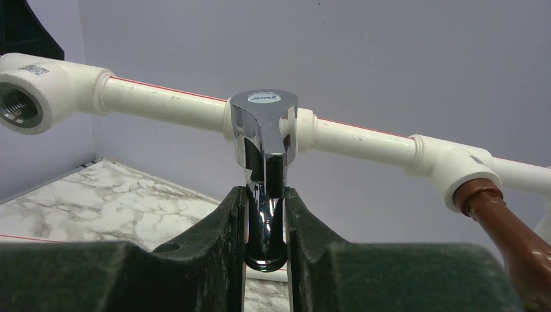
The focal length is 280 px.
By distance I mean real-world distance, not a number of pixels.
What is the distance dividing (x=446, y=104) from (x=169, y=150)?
25.11 inches

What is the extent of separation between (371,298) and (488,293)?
0.51 inches

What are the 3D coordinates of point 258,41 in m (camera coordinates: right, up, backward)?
(-0.037, 0.228, -0.555)

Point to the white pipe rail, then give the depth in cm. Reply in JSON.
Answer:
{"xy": [163, 104], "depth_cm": 19.4}

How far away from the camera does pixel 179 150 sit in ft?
2.41

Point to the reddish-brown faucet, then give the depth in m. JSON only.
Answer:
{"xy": [507, 227], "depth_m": 0.160}

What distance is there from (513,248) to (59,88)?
0.28m

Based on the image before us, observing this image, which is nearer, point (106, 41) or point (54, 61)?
point (54, 61)

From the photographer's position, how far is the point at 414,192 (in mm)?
571

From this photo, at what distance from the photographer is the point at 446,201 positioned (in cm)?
19.9

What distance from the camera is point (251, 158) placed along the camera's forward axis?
0.12 metres

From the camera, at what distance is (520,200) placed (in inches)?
20.31

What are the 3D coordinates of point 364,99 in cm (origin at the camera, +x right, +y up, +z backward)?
(16.6, 10.9, -53.2)

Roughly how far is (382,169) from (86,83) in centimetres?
52.5

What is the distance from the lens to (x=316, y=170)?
626 mm

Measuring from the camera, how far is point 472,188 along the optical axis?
18.3 cm

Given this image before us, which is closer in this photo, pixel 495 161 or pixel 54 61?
pixel 54 61

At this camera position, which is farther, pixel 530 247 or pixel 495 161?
pixel 495 161

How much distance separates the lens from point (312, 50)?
0.53m

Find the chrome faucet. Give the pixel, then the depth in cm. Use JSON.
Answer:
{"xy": [264, 143], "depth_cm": 11.0}
